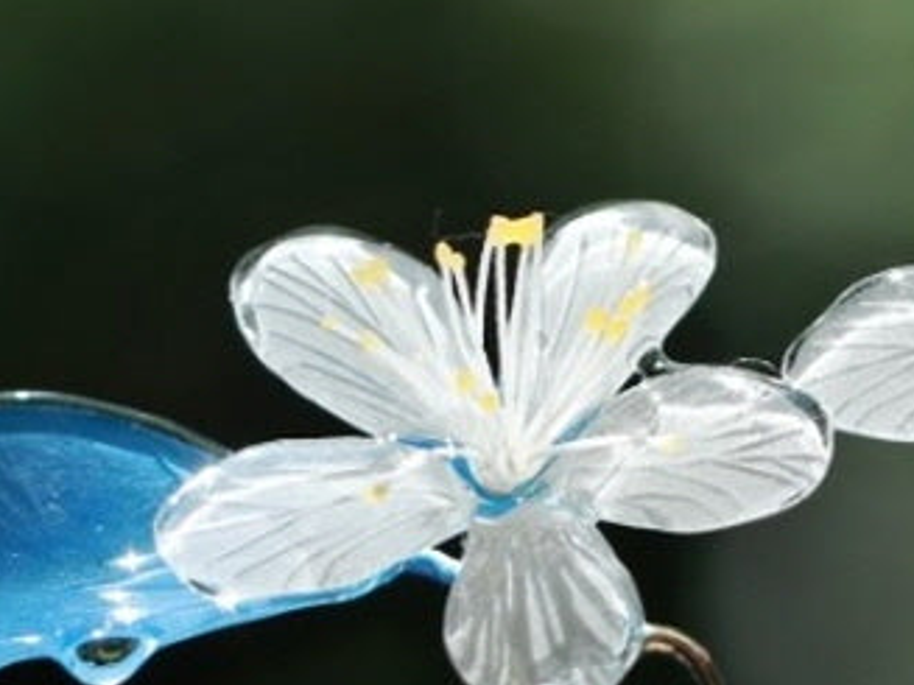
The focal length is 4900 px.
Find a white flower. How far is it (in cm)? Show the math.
Position in the image: (496, 440)
Edge pixels: (166, 507), (820, 417)
Span in pixels = √((820 - 166)² + (507 - 417)²) = 660 px
Physical span ≈ 2.9 cm
Depth = focal length · physical span / span in pixels = 4900 · 2.9 / 660 = 21.5 cm
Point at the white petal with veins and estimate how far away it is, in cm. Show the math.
Position in the image: (308, 515)
Edge pixels: (155, 541), (465, 490)
Span in pixels = √((465 - 155)² + (541 - 490)²) = 314 px
Physical span ≈ 1.4 cm
Depth = focal length · physical span / span in pixels = 4900 · 1.4 / 314 = 21.8 cm
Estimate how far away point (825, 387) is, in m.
0.220
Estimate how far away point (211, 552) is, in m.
0.212
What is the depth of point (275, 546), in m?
0.212
